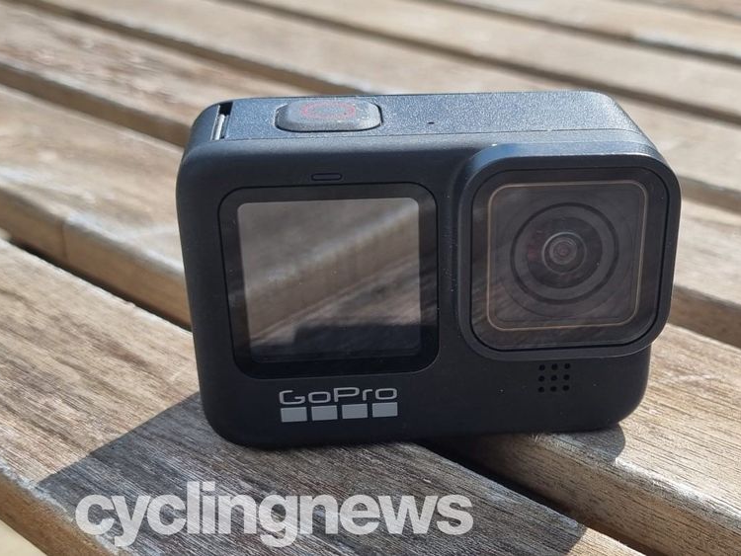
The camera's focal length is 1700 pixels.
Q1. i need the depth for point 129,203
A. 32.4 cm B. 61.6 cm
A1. A

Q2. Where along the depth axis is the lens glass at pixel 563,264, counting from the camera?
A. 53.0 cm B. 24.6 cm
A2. B

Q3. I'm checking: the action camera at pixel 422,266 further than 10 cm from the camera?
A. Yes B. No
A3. A

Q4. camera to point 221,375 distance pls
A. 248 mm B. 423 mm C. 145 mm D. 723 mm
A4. A

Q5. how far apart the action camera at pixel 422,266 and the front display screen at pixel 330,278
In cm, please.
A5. 1.9 cm

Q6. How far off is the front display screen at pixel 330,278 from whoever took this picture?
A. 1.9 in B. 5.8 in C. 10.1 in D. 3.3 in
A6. C

